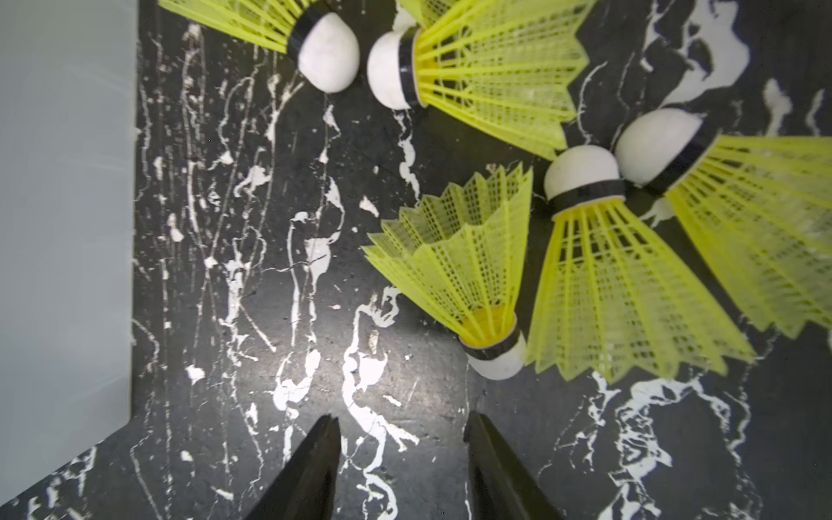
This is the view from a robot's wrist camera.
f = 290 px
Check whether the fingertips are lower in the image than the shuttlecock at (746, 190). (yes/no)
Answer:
Yes.
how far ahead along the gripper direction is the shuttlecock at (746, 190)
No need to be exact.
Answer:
0.04m.
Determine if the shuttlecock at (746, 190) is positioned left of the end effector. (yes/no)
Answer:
No.
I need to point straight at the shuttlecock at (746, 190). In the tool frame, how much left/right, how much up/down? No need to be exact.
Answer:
Right: 0.11m; up: 0.06m.
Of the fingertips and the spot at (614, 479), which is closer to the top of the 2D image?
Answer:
The fingertips.
